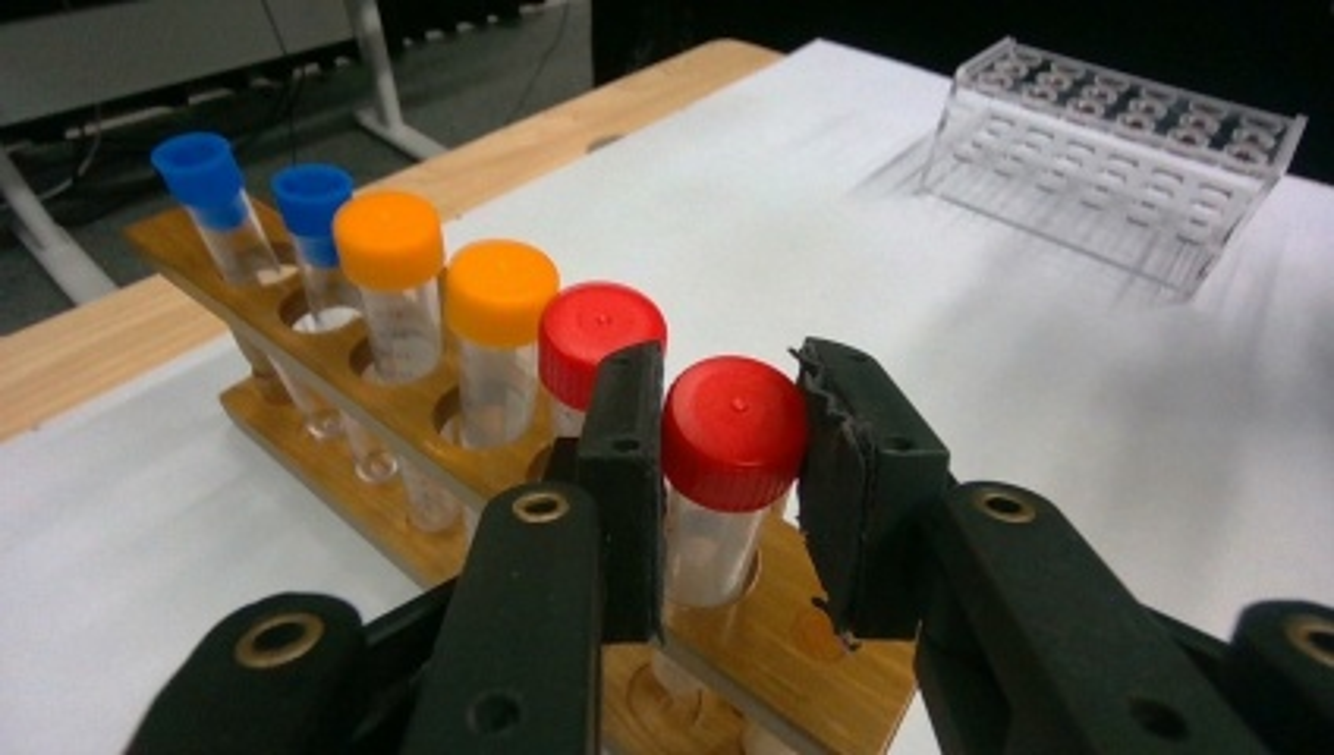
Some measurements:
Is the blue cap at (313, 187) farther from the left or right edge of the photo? Right
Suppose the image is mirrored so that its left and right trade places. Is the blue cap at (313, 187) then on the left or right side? Right
